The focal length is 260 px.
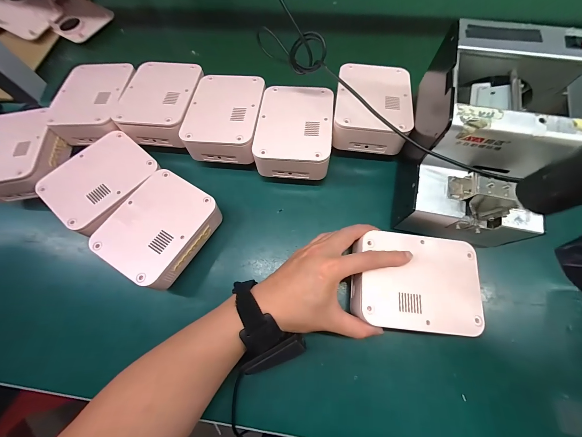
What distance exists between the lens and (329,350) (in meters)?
0.304

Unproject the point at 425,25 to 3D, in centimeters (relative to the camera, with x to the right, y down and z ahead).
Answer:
(23.5, -33.6, 44.7)

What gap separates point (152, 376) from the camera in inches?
9.73

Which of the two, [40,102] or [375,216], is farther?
[40,102]

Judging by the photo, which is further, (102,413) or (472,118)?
(102,413)

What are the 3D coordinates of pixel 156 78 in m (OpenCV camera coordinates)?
(-0.193, -0.202, 0.370)

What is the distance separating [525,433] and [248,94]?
504mm

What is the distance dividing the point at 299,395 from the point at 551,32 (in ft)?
1.447

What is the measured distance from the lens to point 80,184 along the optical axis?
0.316 meters

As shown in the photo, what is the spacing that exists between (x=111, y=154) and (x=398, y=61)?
1.576ft

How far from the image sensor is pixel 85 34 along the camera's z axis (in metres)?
0.473

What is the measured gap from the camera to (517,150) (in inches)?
9.64

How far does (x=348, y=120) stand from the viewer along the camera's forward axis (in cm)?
32.2

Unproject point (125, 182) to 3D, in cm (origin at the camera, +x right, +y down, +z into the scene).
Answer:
(-20.8, -4.5, 32.3)

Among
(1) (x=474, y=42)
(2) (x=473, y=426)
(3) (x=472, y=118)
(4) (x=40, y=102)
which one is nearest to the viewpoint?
(3) (x=472, y=118)

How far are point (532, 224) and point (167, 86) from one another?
0.467m

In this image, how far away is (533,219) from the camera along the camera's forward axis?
0.252 metres

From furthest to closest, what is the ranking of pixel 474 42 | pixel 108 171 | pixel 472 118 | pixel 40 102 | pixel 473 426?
pixel 40 102
pixel 108 171
pixel 473 426
pixel 474 42
pixel 472 118

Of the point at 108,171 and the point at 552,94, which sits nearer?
the point at 552,94

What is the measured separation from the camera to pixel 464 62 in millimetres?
256

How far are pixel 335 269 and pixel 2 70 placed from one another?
1.809ft

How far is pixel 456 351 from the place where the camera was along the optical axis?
296 mm

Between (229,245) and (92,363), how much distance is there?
28.03 inches
